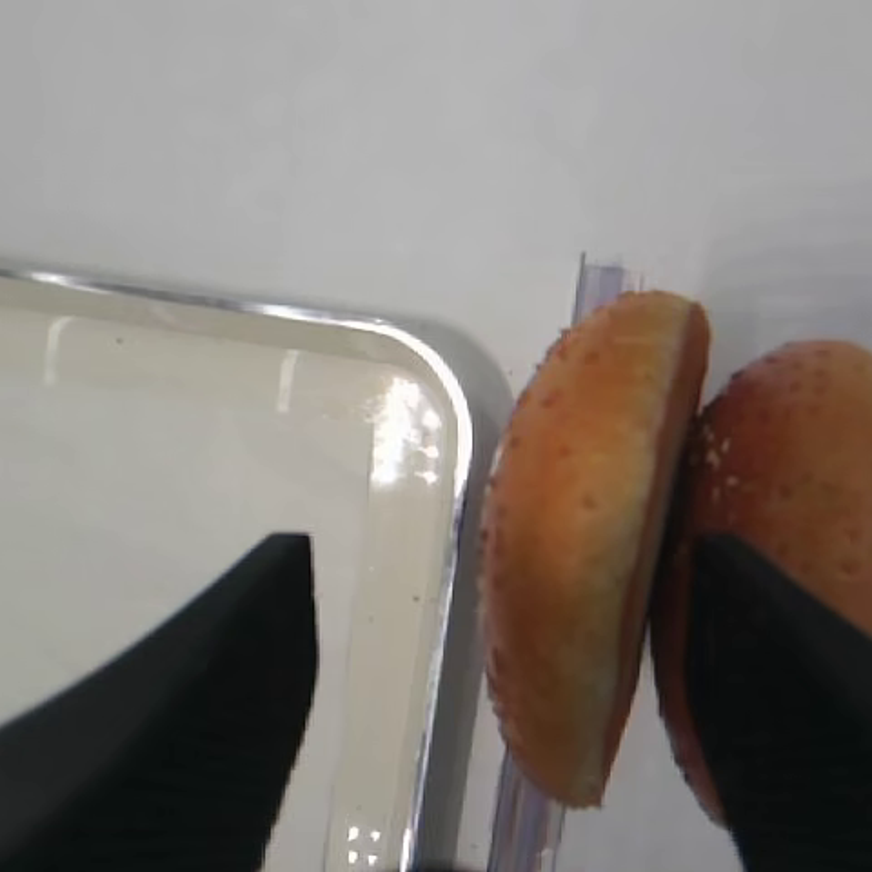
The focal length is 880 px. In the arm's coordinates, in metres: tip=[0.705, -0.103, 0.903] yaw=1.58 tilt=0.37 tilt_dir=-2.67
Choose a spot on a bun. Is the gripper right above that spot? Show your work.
Bun: pixel (589, 455)
Going straight down, the gripper lands at: (508, 575)
Error right in the image ≈ 0.011 m
Error up in the image ≈ 0.018 m
Image right, in the arm's axes = (cos(yaw), sin(yaw)) = (cos(1.58), sin(1.58)) = (-0.009, 1.000)
Image up, in the arm's axes = (-sin(yaw), cos(yaw)) = (-1.000, -0.009)
Move = error right × image right + error up × image up = 0.011 × (-0.009, 1.000) + 0.018 × (-1.000, -0.009) = (-0.018, 0.011) m
Goal = tip + move = (0.705, -0.103) + (-0.018, 0.011) = (0.687, -0.092) m
Length of the move = √((-0.018)² + 0.011²) = 0.021 m
Lined up (within 0.02 m)? 0.021 ≥ 0.02, so no
